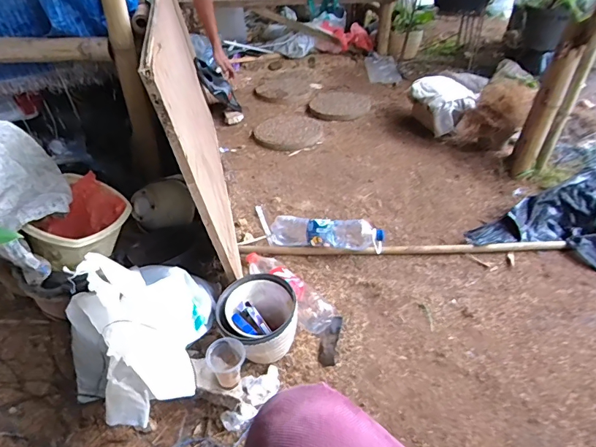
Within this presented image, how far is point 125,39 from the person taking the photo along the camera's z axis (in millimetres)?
1095

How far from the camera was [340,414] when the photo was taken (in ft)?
1.11

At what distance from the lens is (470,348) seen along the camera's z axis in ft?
3.11

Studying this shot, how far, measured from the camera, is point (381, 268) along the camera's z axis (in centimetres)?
117.7

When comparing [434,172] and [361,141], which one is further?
[361,141]

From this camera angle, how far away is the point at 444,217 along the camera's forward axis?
133.6 centimetres

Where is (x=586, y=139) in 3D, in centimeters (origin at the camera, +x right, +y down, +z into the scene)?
(114.7, -33.2, 163.3)

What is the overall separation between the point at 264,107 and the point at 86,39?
1.11m

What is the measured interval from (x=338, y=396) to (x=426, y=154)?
1.41 metres

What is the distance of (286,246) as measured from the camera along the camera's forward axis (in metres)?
1.25

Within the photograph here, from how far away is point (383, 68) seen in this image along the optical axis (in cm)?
263.8

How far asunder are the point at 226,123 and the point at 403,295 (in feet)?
4.18

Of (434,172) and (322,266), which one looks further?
(434,172)

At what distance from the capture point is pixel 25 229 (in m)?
0.83

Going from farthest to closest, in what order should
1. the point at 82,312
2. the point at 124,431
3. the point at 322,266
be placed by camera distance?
the point at 322,266
the point at 124,431
the point at 82,312

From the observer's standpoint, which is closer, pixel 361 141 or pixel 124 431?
pixel 124 431

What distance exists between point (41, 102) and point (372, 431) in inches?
54.89

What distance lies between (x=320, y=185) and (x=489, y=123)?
25.76 inches

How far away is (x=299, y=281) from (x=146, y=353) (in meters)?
0.46

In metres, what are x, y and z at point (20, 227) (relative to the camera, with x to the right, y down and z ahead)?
(-0.538, 0.008, 0.798)

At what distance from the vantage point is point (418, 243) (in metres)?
1.24

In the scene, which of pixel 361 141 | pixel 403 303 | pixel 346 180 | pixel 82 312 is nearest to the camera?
pixel 82 312

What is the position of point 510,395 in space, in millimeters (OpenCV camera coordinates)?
(444, 360, 860)
